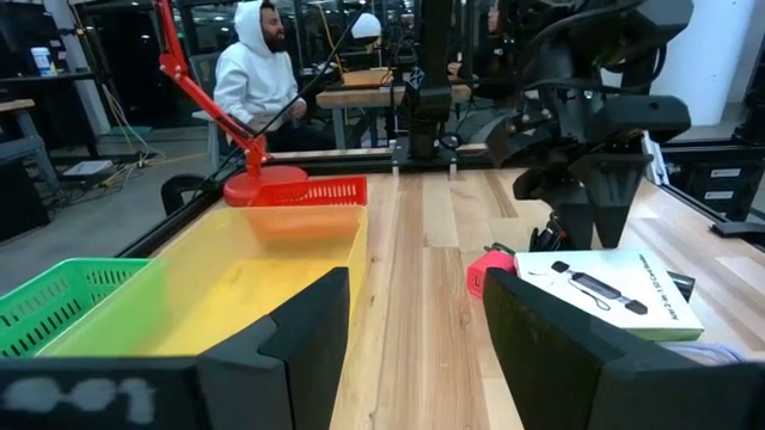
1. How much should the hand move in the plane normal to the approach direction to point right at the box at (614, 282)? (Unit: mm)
178 right / 102 down
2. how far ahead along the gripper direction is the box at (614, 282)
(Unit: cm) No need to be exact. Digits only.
18
